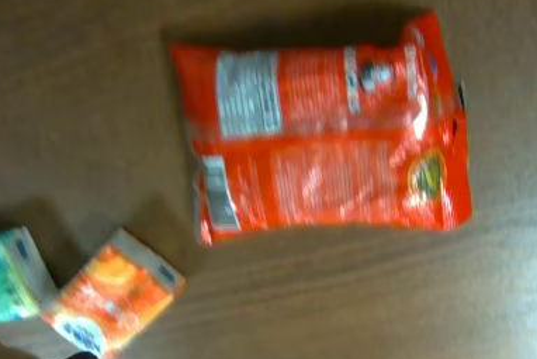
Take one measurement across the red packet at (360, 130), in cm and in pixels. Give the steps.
Real span ≈ 14.8 cm
Edge pixels: (193, 152), (466, 117)
Apparent span = √((466 - 193)² + (152 - 117)²) = 275 px
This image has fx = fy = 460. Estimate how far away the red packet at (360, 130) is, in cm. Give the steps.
Depth = focal length · real span / apparent span = 460 · 14.8 / 275 = 24.8 cm
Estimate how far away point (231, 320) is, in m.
0.31
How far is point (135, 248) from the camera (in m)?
0.28
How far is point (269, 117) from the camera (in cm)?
22.6
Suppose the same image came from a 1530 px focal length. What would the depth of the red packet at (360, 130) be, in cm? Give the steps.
Depth = focal length · real span / apparent span = 1530 · 14.8 / 275 = 82.3 cm
